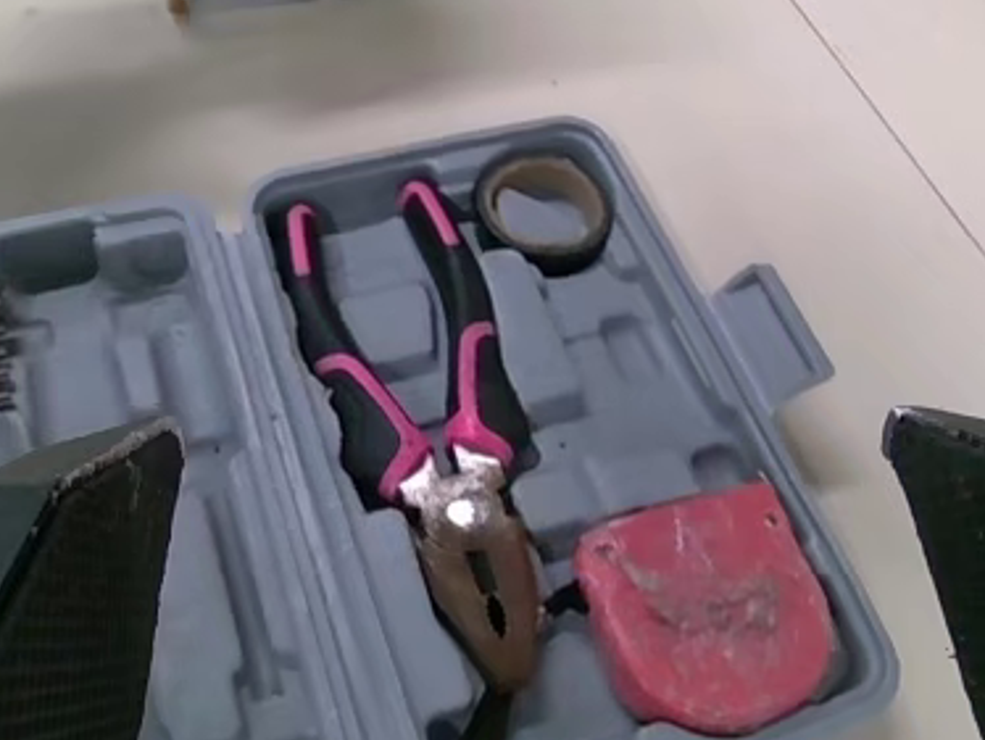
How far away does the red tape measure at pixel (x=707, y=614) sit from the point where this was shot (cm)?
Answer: 24.7 centimetres
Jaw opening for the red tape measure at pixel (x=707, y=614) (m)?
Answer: 0.057 metres
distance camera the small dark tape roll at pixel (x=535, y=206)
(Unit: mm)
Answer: 329 millimetres
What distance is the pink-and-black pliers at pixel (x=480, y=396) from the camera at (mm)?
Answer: 279 millimetres
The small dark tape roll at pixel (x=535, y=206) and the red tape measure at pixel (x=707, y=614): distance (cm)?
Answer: 14.2 centimetres
